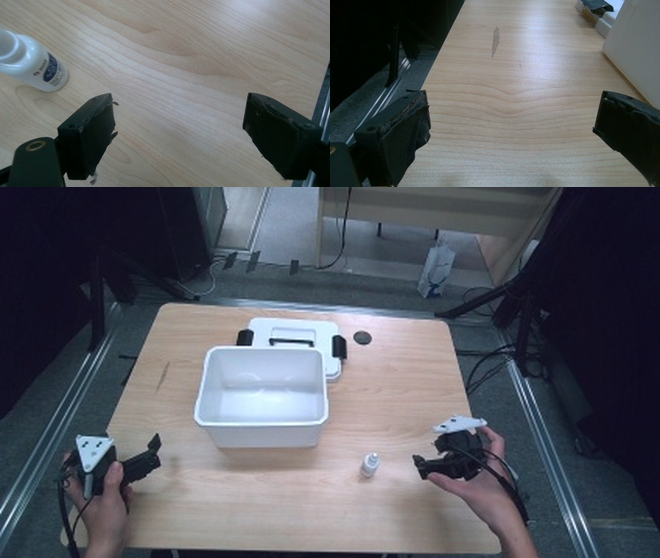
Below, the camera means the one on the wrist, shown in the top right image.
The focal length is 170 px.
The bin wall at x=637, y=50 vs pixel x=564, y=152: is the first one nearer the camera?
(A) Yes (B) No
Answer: B
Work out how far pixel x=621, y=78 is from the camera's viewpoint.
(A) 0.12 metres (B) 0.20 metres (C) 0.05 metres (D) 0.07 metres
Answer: B
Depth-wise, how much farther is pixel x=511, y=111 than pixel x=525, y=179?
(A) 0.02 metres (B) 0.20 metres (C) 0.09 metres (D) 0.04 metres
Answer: D
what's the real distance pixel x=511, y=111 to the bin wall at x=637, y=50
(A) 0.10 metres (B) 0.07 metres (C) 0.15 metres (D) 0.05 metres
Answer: C
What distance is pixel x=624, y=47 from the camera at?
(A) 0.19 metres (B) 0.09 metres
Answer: A
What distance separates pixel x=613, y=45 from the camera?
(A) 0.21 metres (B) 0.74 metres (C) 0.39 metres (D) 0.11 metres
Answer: A
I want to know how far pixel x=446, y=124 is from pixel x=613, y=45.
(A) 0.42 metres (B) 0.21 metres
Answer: B
